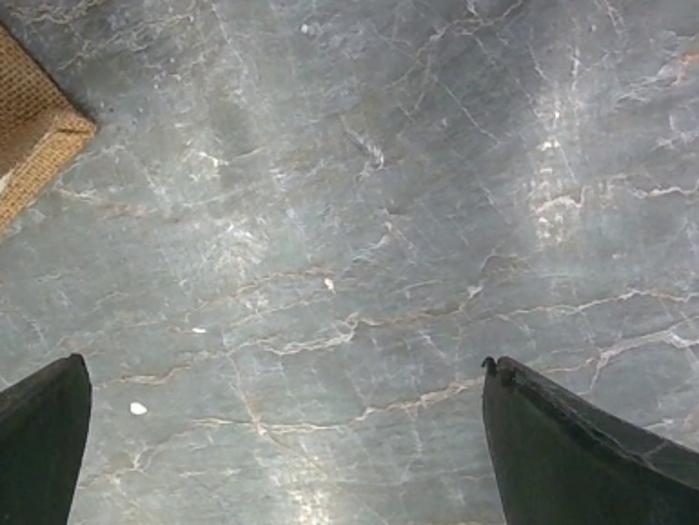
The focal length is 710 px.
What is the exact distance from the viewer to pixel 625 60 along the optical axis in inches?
8.83

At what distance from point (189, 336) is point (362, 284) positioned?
0.08m

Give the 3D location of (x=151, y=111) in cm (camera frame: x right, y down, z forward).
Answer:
(-7.0, -5.3, 24.9)

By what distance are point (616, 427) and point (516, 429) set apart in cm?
2.6

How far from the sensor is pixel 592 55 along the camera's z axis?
22.5cm

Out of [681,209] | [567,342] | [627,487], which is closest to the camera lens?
[627,487]

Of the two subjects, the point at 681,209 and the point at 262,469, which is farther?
the point at 262,469

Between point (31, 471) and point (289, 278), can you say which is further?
point (289, 278)

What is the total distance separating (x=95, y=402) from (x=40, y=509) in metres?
0.21

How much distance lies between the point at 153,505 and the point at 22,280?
0.420 ft

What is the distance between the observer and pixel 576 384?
27.4cm

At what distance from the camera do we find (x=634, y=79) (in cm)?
22.6

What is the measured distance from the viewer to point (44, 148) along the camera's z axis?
249 millimetres

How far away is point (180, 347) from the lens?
29.1 cm

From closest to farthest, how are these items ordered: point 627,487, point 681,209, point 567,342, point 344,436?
point 627,487 → point 681,209 → point 567,342 → point 344,436

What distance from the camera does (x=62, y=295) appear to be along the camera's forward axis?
0.29 metres

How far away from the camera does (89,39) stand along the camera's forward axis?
24.1 centimetres

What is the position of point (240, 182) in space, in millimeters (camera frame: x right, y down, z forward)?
(-40, -29, 257)

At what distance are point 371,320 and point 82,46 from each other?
5.65 inches

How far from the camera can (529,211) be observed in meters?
0.25

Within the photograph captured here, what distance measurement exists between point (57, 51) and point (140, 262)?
0.08 metres

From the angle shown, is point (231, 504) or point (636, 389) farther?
point (231, 504)

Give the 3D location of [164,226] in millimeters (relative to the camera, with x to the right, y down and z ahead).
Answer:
(-71, -14, 268)
